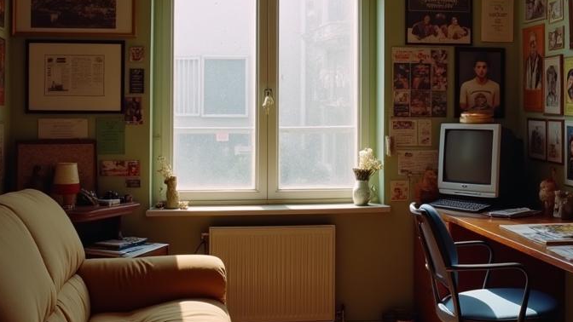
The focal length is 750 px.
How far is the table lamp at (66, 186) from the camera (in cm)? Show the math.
Edges: (66, 162), (66, 210)
Real span ~ 23.9 cm
Span in the image = 210 - 162 = 48 px
Distance = focal length * real span / span in the image = 750 * 23.9 / 48 = 373.4 cm
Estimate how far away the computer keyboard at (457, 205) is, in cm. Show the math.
Edges: (432, 201), (490, 209)
Real span ~ 30.7 cm
Span in the image = sqrt((490 - 432)**2 + (209 - 201)**2) = 59 px
Distance = focal length * real span / span in the image = 750 * 30.7 / 59 = 390.3 cm
